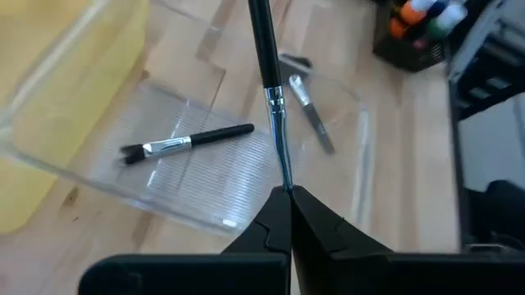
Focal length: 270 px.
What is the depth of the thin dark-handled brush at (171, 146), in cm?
28.7
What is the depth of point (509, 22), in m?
0.587
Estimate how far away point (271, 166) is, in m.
0.308
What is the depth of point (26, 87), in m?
0.165
